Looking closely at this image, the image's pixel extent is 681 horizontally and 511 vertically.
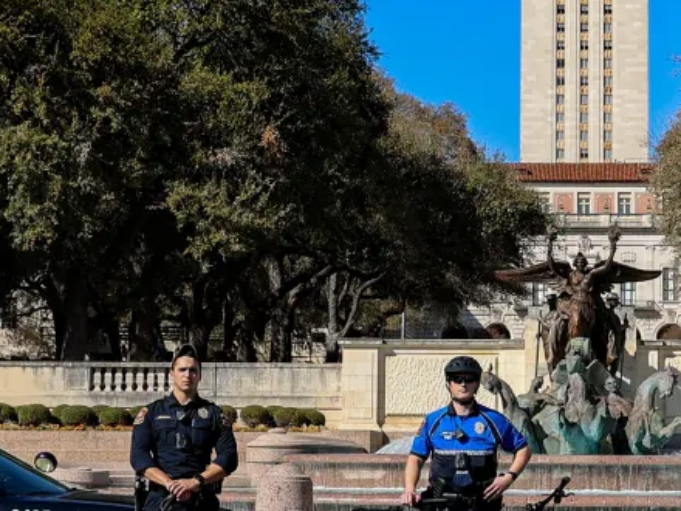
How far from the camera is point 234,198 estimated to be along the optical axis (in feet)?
144

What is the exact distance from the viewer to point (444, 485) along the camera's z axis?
10204mm

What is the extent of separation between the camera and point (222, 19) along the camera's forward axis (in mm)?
44703

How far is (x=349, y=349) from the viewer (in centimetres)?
4138

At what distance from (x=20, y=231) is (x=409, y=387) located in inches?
365

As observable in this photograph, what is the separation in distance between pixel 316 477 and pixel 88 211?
23.7 metres

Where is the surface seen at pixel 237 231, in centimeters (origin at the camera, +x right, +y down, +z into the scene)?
(-228, -55, 4337)

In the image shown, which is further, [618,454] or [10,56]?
[10,56]

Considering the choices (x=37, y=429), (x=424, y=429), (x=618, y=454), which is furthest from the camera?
(x=37, y=429)

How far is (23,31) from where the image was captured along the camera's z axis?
4324 centimetres

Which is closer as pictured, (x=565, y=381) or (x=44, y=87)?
(x=565, y=381)

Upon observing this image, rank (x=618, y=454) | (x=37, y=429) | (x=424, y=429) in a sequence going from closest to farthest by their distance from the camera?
(x=424, y=429) < (x=618, y=454) < (x=37, y=429)

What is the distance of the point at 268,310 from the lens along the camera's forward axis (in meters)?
66.8

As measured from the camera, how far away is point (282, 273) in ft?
192

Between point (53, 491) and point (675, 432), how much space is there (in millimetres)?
13787

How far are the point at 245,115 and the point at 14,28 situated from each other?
5.33m

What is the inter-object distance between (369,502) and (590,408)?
449 centimetres

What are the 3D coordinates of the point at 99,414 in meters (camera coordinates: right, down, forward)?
(-4.95, 3.31, 40.61)

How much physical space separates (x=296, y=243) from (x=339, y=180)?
147 inches

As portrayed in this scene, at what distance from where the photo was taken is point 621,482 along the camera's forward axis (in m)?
20.1

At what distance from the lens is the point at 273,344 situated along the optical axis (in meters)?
57.7

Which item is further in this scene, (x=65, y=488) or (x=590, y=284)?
(x=590, y=284)

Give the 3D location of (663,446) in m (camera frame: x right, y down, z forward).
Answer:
(4.03, 2.41, 23.38)
